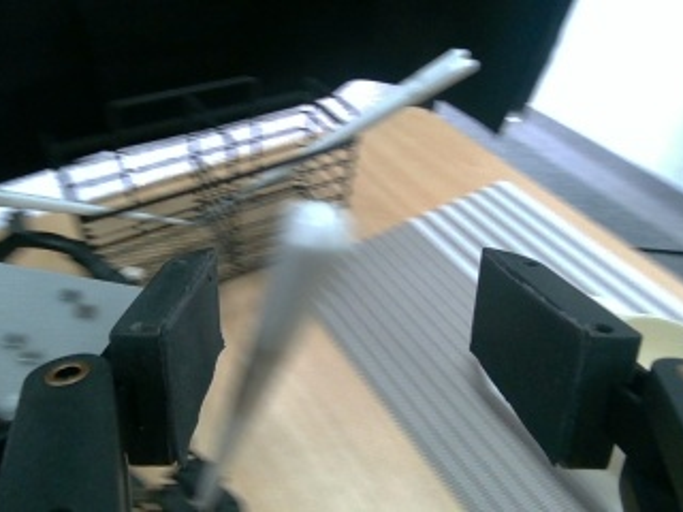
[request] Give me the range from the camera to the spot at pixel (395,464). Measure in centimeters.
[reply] 31.0 cm
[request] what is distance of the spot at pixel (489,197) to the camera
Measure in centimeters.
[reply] 52.5 cm
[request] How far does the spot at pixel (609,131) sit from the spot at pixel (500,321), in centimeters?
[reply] 185.9 cm
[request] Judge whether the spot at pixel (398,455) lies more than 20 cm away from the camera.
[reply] Yes
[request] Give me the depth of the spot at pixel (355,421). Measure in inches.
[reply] 12.9 in
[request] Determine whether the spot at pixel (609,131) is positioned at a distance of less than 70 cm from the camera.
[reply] No
